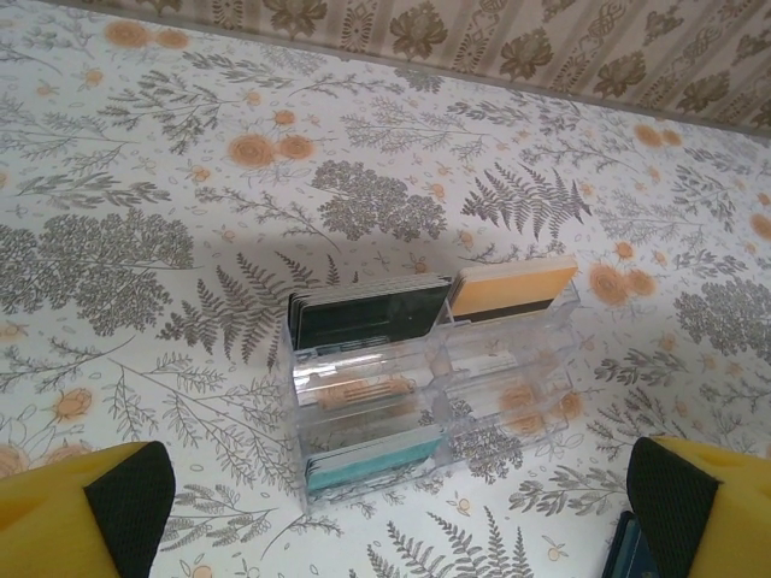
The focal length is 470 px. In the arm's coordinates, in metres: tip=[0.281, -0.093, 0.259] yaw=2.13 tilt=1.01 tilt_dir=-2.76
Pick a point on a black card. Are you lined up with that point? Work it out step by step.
Black card: at (368, 316)
Spot straight below the gripper: (292, 530)
Gap right in the image ≈ 0.023 m
Gap up in the image ≈ 0.102 m
Image right, in the arm's axes = (cos(yaw), sin(yaw)) = (cos(2.13), sin(2.13)) = (-0.531, 0.848)
Image up, in the arm's axes = (-sin(yaw), cos(yaw)) = (-0.848, -0.531)
Move = gap right × image right + gap up × image up = 0.023 × (-0.531, 0.848) + 0.102 × (-0.848, -0.531) = (-0.099, -0.035) m
Target = tip + move = (0.281, -0.093) + (-0.099, -0.035) = (0.182, -0.128) m
Length of the move = √((-0.099)² + (-0.035)²) = 0.105 m
Lined up (within 0.02 m)? 0.105 ≥ 0.02, so no
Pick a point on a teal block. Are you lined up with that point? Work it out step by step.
Teal block: at (368, 464)
Spot straight below the gripper: (292, 530)
Gap right in the image ≈ 0.038 m
Gap up in the image ≈ 0.034 m
Image right, in the arm's axes = (cos(yaw), sin(yaw)) = (cos(2.13), sin(2.13)) = (-0.531, 0.848)
Image up, in the arm's axes = (-sin(yaw), cos(yaw)) = (-0.848, -0.531)
Move = gap right × image right + gap up × image up = 0.038 × (-0.531, 0.848) + 0.034 × (-0.848, -0.531) = (-0.049, 0.014) m
Target = tip + move = (0.281, -0.093) + (-0.049, 0.014) = (0.232, -0.079) m
Length of the move = √((-0.049)² + 0.014²) = 0.051 m
Lined up (within 0.02 m)? 0.051 ≥ 0.02, so no
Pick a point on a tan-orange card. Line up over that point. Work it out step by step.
Tan-orange card: at (512, 289)
Spot straight below the gripper: (292, 530)
Gap right in the image ≈ 0.114 m
Gap up in the image ≈ 0.131 m
Image right, in the arm's axes = (cos(yaw), sin(yaw)) = (cos(2.13), sin(2.13)) = (-0.531, 0.848)
Image up, in the arm's axes = (-sin(yaw), cos(yaw)) = (-0.848, -0.531)
Move = gap right × image right + gap up × image up = 0.114 × (-0.531, 0.848) + 0.131 × (-0.848, -0.531) = (-0.172, 0.027) m
Target = tip + move = (0.281, -0.093) + (-0.172, 0.027) = (0.109, -0.066) m
Length of the move = √((-0.172)² + 0.027²) = 0.174 m
Lined up before the move (within 0.02 m)? 0.174 ≥ 0.02, so no
